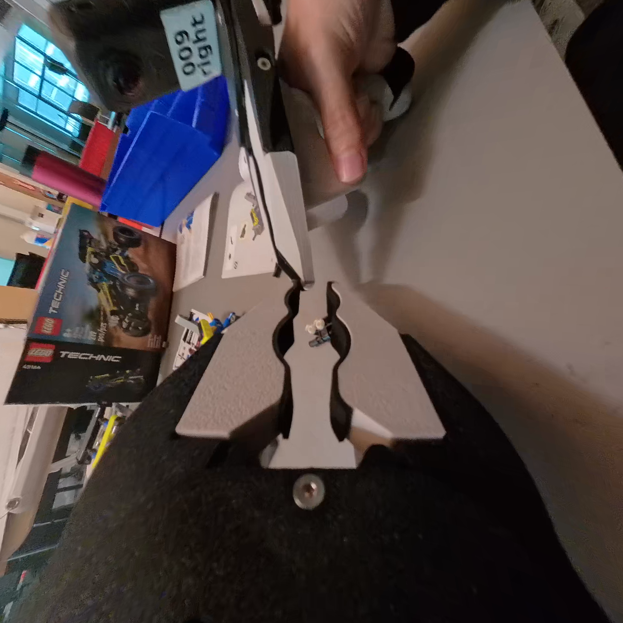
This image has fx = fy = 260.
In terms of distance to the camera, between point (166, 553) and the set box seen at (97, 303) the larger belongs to the set box seen at (97, 303).
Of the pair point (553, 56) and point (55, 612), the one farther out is point (553, 56).
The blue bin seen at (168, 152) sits 40.2 cm from the camera.
